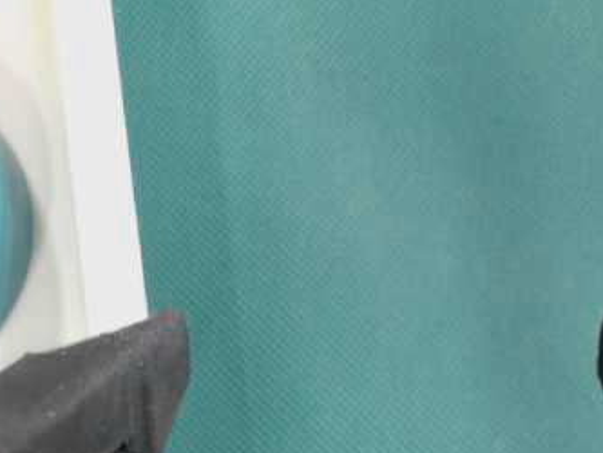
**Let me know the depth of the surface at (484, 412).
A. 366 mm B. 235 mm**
B

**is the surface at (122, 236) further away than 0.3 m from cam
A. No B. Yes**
A

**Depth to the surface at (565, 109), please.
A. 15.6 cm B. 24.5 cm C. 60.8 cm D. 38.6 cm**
B

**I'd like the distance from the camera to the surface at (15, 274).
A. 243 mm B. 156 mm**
A

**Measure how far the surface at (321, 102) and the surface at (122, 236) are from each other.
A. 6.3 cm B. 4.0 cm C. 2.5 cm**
A

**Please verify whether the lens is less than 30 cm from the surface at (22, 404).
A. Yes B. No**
A

